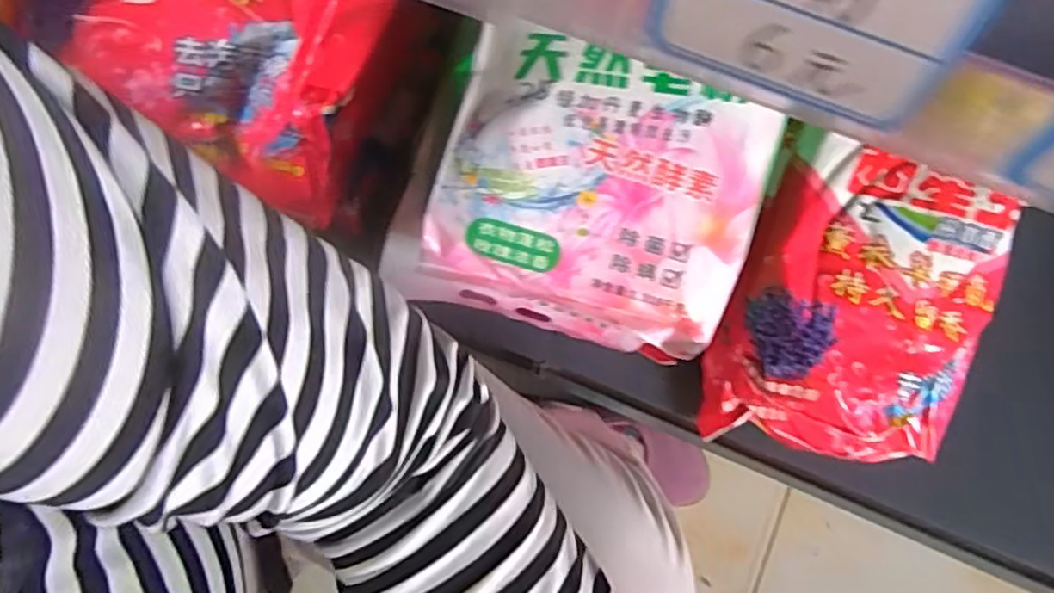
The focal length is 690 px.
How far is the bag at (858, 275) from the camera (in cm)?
54.6
